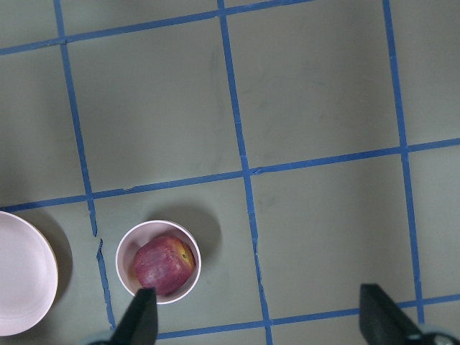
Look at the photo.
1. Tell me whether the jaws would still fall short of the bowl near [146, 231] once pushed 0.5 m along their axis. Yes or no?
no
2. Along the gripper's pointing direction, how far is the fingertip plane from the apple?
0.296 m
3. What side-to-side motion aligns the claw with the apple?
left: 0.106 m
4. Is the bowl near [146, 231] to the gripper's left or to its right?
left
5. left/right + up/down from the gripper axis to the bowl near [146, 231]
left: 0.145 m / down: 0.067 m
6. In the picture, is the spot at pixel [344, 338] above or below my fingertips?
below
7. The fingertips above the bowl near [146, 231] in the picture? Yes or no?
no
